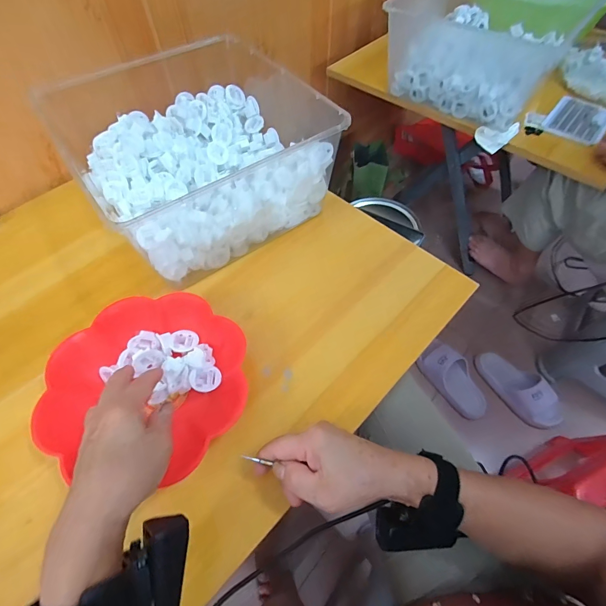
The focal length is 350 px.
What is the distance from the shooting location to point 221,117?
55.7 centimetres

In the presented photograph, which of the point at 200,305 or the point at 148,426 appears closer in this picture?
the point at 148,426

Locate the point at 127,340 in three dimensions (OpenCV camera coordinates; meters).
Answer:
(-0.198, 0.042, 0.389)

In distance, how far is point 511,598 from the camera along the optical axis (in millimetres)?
313

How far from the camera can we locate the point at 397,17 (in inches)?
23.33

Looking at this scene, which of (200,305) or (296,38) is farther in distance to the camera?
(296,38)

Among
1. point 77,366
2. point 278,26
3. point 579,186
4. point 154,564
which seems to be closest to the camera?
point 154,564

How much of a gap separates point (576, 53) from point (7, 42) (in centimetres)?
96.0

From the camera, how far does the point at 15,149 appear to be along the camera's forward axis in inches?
19.86

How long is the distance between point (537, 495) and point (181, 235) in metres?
0.45

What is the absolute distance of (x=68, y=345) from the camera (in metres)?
0.36

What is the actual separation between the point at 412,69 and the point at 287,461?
2.291 ft

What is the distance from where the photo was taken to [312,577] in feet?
2.17

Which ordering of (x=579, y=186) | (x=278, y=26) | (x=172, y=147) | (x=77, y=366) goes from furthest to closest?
(x=278, y=26), (x=579, y=186), (x=172, y=147), (x=77, y=366)

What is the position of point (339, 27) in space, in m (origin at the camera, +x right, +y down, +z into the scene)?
(0.086, -0.655, 0.836)

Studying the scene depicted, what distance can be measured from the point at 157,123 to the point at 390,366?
46.8 centimetres

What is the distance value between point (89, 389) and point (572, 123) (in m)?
0.83

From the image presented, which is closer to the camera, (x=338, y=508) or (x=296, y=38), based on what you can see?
(x=338, y=508)

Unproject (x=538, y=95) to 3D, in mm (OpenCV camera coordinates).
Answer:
(497, -437, 734)

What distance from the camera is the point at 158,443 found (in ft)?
0.86

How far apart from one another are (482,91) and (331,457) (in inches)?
25.13

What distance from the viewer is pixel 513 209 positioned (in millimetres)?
814

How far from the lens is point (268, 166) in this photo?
0.51 metres
